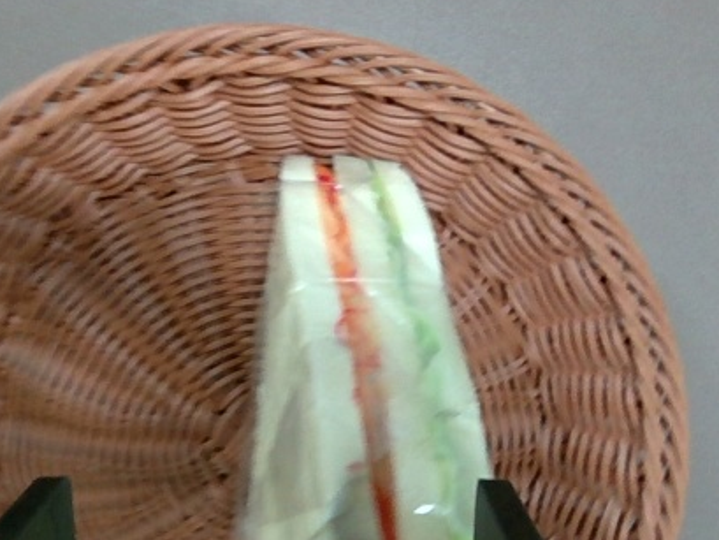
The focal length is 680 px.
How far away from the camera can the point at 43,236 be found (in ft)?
0.805

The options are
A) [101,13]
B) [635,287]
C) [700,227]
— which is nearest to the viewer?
[635,287]

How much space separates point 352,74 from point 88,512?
0.640ft

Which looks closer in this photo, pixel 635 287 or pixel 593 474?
pixel 635 287

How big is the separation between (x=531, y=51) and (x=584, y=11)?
0.026 m

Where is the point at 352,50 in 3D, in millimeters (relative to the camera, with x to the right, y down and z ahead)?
(-2, -70, 216)

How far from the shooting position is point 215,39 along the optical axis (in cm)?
21.2

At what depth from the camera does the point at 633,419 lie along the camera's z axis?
24.7 centimetres

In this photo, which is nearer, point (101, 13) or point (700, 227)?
point (101, 13)

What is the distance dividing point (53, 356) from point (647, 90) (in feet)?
0.836

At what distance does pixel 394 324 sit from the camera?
19.5 centimetres

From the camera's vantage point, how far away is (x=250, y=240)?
258mm

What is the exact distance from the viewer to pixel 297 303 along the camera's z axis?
0.203m

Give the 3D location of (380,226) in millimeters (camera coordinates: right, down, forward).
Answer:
(7, -14, 220)

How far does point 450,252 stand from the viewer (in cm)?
26.3

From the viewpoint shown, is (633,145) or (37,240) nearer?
(37,240)

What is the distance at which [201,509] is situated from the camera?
26.8cm

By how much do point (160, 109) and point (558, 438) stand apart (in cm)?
19.5

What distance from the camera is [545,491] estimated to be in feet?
0.906

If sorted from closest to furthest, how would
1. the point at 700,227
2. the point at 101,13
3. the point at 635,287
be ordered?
1. the point at 635,287
2. the point at 101,13
3. the point at 700,227

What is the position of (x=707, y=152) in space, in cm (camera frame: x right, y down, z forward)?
(14.0, -4.8, 28.0)

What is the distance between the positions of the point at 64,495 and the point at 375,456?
0.075 metres

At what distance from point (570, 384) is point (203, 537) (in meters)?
0.157
